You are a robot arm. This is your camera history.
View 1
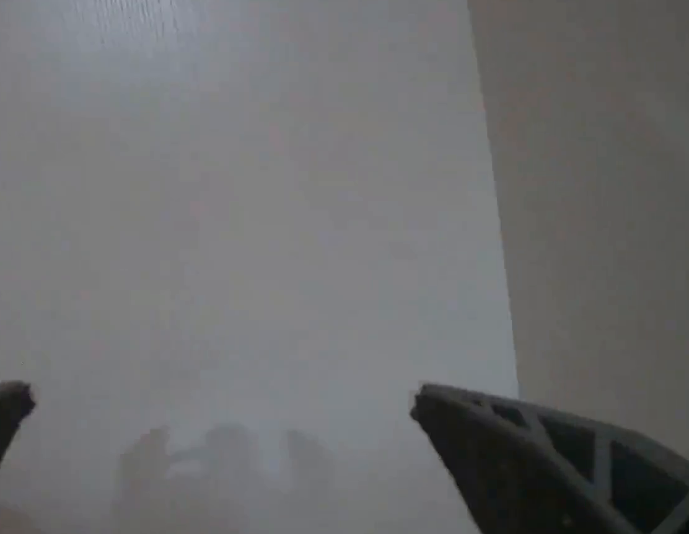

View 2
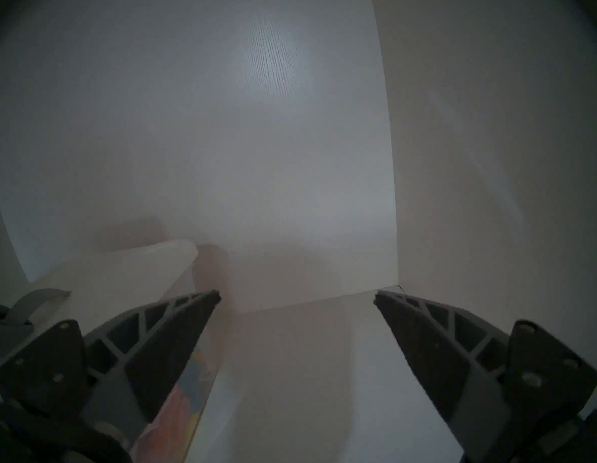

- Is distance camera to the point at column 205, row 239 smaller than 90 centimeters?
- yes
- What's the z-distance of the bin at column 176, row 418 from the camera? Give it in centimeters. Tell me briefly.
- The depth is 25.6 centimeters.
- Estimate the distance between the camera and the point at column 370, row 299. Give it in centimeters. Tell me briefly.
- 53.1 centimeters, roughly.
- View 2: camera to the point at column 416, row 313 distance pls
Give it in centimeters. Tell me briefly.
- It's about 8.1 centimeters away.
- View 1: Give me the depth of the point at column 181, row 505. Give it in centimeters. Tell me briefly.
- Depth: 40.9 centimeters.
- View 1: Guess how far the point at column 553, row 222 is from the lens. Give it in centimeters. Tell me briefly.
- Around 37.7 centimeters.
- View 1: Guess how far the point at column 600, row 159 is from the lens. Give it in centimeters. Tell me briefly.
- Somewhere near 32.3 centimeters.
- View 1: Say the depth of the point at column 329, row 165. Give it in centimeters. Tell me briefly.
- Depth: 39.4 centimeters.
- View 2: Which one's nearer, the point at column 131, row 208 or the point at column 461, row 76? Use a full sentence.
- It looks like the point at column 461, row 76 is nearer.
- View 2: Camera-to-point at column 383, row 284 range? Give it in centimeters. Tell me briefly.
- Around 55.3 centimeters.
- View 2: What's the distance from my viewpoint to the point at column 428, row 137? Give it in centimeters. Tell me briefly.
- It's roughly 31.7 centimeters from the lens.
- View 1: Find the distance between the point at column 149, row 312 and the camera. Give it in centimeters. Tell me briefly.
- Approximately 38.0 centimeters.
